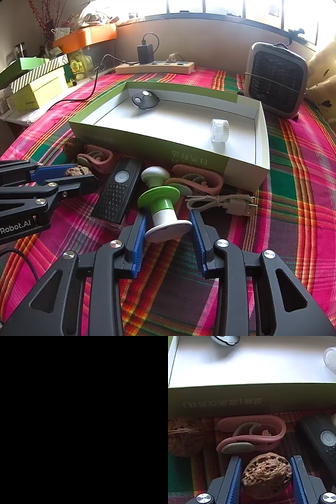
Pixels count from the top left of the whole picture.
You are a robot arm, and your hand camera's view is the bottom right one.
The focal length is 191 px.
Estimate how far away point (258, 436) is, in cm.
12.6
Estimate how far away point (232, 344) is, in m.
0.20
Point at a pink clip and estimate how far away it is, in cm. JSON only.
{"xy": [251, 433], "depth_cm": 13.1}
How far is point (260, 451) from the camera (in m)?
0.13
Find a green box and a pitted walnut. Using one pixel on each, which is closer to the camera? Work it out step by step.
Green box: pixel (271, 396), depth ~ 14.2 cm
Pitted walnut: pixel (267, 475), depth ~ 10.0 cm
Compare the depths: 10.0 < 14.2
Closer to the camera: pitted walnut
